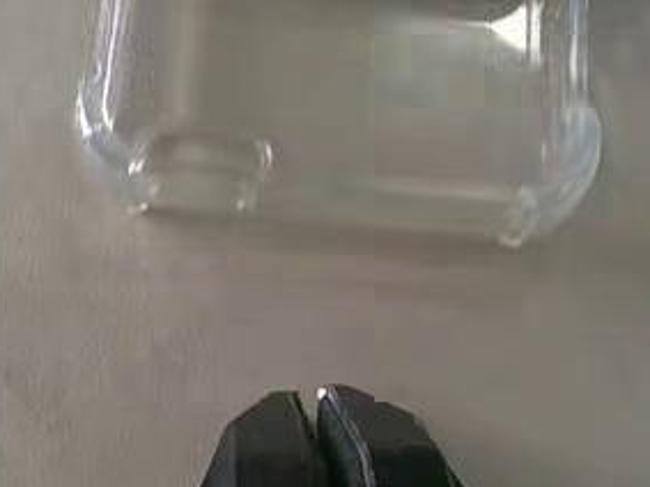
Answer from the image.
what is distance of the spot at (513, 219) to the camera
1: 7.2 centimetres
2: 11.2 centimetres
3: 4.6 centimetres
2

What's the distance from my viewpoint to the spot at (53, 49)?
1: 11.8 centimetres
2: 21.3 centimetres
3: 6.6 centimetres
1

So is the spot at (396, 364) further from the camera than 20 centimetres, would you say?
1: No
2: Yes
1

